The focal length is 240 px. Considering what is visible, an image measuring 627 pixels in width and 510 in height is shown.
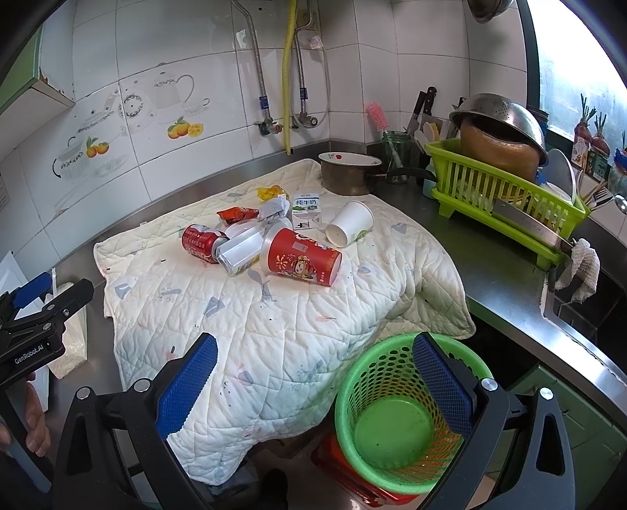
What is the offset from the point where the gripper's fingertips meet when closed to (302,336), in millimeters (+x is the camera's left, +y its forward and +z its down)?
(15, 197, 60)

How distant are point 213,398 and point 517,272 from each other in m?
0.599

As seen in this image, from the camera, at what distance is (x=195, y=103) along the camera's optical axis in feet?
1.536

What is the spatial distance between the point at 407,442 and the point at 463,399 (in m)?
0.533

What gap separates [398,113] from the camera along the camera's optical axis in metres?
0.744

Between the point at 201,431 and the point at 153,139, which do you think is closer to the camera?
the point at 201,431

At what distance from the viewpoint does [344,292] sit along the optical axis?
379 mm

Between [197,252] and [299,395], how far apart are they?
0.338 metres

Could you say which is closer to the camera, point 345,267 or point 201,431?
point 201,431

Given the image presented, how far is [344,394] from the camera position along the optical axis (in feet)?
1.038

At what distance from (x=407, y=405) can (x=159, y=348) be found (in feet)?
1.783

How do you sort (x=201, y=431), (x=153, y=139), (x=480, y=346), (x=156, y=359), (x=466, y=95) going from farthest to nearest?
1. (x=466, y=95)
2. (x=153, y=139)
3. (x=480, y=346)
4. (x=156, y=359)
5. (x=201, y=431)

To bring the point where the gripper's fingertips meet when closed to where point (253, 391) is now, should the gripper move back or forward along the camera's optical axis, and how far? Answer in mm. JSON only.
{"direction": "forward", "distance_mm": 140}

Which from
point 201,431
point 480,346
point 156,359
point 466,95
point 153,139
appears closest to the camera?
point 201,431

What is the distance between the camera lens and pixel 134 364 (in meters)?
0.288

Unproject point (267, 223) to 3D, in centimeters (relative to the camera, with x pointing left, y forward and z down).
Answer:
(9.4, 49.1, -9.0)

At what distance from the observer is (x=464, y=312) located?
1.218 feet

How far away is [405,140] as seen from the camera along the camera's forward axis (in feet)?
2.136

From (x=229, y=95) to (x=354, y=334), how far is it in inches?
26.20

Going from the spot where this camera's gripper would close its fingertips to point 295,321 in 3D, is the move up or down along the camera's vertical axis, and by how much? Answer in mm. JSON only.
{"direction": "down", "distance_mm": 43}

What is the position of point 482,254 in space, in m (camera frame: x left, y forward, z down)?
(-0.370, 0.430, -0.027)

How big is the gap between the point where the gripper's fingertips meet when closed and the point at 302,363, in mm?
194

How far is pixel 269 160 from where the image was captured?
0.685 meters

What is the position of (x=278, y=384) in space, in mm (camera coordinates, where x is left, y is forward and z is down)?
(44, 284, 152)

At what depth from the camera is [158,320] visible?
35.8 centimetres

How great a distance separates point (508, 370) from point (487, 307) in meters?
0.191
